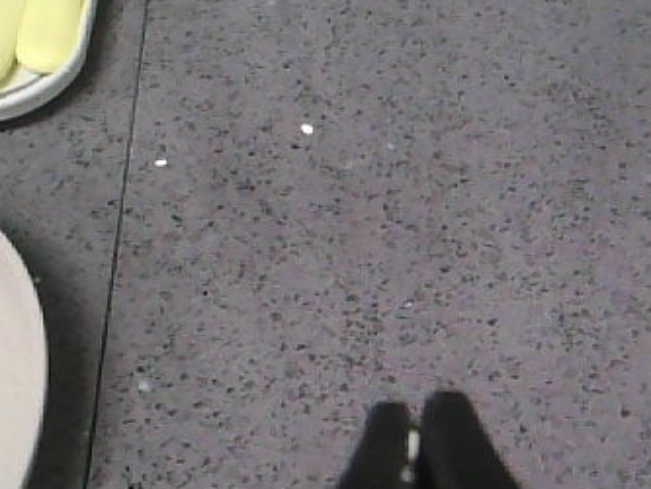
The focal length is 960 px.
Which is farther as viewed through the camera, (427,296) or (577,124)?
(577,124)

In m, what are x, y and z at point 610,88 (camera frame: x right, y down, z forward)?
(0.108, -0.059, 0.357)

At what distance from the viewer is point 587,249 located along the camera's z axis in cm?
31.4

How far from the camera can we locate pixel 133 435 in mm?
291

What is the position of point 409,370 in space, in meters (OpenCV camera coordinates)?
(0.026, 0.038, 0.294)

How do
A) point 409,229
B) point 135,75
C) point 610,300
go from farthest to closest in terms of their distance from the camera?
point 135,75 → point 409,229 → point 610,300

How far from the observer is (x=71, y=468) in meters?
0.288

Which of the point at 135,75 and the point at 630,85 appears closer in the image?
the point at 630,85

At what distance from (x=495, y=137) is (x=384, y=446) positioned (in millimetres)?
261

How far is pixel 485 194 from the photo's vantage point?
33.2cm

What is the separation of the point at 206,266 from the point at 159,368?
3.9 cm

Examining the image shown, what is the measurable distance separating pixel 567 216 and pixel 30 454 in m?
0.182

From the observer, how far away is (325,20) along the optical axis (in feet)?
1.290

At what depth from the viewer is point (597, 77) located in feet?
1.184

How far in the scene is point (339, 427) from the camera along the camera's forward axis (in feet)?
0.935

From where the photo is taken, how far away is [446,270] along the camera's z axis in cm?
31.4

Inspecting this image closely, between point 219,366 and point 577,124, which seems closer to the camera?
point 219,366

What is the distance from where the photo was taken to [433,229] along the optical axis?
325mm

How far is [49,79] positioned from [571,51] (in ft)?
0.648

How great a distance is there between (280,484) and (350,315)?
0.190 ft

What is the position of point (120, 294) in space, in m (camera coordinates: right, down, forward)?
(-0.066, 0.016, 0.321)

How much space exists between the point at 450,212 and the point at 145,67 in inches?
5.46

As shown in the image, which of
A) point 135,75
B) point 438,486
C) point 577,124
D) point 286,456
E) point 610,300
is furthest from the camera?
point 135,75
